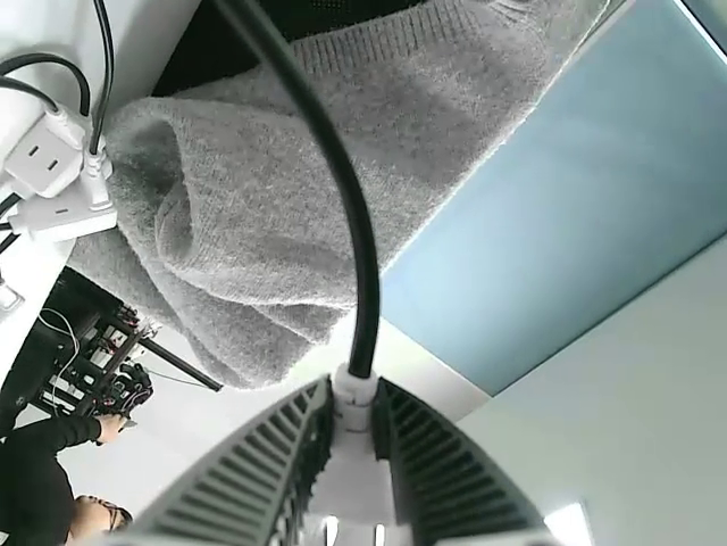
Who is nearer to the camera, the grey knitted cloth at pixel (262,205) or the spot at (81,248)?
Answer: The grey knitted cloth at pixel (262,205)
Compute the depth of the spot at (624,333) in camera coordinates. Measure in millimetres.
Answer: 944mm
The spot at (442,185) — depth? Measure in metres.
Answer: 0.286m
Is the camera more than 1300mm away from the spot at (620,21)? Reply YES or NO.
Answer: NO
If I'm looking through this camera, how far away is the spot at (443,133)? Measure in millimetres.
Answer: 267mm
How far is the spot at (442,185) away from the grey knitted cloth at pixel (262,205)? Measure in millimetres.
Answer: 102mm
